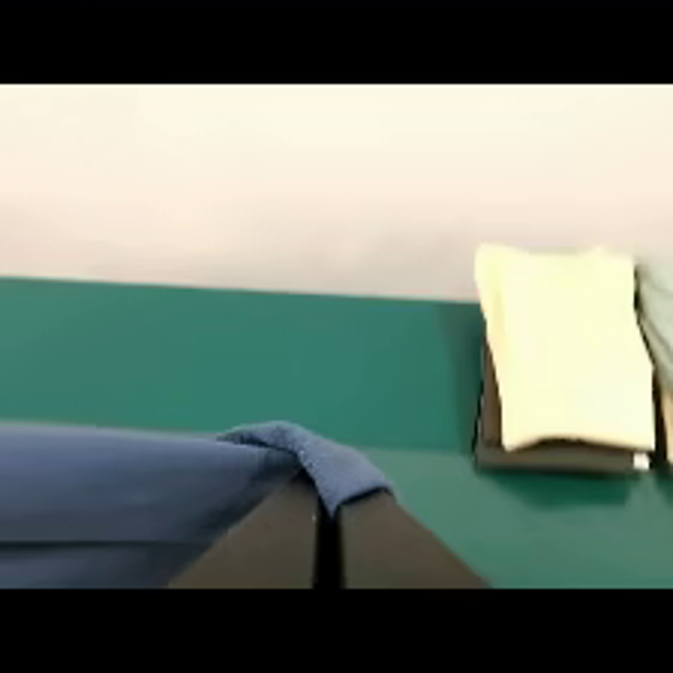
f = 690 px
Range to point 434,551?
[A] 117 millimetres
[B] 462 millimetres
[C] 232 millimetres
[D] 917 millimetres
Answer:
[A]
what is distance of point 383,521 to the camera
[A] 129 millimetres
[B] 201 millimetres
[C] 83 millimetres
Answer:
[A]
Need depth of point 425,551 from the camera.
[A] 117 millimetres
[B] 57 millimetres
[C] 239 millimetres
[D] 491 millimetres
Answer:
[A]
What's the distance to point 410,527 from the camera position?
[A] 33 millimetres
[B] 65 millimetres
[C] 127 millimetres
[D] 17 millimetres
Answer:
[C]
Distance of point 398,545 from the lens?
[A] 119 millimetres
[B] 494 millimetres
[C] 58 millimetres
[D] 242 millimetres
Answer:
[A]
